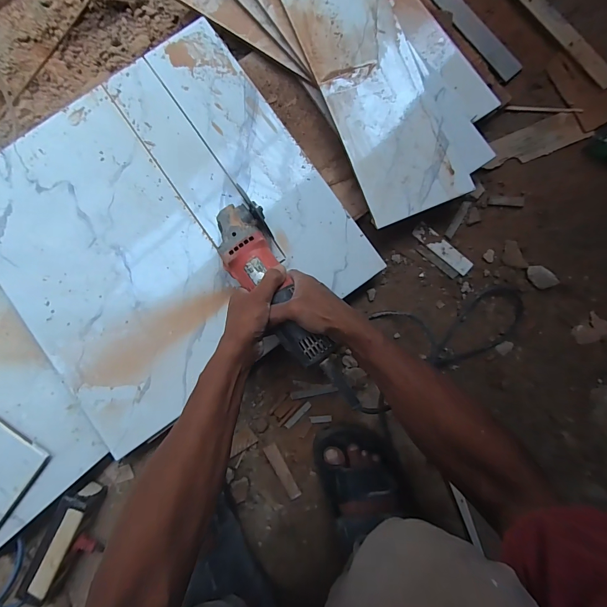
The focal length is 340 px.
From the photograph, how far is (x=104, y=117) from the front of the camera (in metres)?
0.517

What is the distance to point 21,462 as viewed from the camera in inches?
20.22

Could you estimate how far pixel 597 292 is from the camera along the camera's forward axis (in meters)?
0.566

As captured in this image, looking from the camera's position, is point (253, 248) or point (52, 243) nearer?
point (253, 248)

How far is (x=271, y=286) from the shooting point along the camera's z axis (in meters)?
0.413

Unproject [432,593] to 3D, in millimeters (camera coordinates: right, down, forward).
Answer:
(64, 144, 180)

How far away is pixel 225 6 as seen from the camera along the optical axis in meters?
0.541

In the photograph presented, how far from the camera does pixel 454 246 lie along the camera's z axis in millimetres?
559

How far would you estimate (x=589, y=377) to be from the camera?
0.552 metres

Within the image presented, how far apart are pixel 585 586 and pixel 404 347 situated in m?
0.375

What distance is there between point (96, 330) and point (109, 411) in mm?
123

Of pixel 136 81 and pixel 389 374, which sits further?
pixel 136 81

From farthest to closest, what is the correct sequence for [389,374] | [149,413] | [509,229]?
1. [509,229]
2. [149,413]
3. [389,374]

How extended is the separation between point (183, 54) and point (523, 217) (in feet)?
2.036

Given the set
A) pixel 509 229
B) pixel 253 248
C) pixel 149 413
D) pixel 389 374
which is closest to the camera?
pixel 389 374

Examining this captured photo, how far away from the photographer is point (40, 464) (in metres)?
0.518

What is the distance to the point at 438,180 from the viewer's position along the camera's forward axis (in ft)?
1.626

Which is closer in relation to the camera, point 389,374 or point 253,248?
point 389,374

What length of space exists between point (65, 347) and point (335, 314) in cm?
41.4

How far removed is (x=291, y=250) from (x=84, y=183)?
341 millimetres

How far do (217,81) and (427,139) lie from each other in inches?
13.49

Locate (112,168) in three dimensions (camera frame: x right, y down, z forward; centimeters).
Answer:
(-29.9, -21.3, 51.2)

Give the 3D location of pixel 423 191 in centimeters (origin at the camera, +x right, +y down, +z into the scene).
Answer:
(18.0, -16.9, 49.7)
